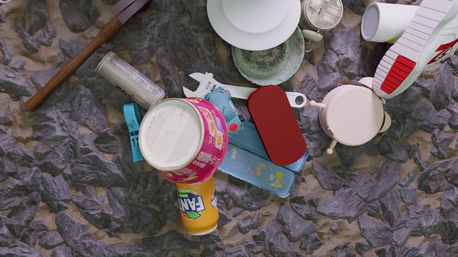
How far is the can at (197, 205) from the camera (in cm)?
78.7
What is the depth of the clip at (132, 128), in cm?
77.2
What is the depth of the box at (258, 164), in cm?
82.7
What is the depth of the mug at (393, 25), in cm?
79.2
